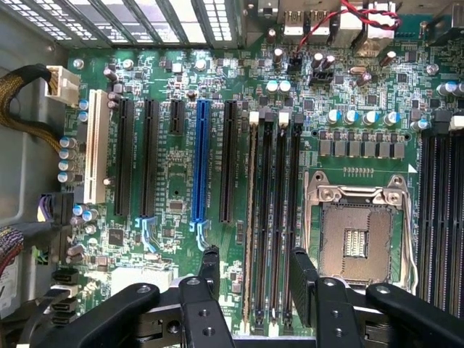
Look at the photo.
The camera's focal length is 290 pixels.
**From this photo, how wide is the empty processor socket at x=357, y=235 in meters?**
0.048 metres

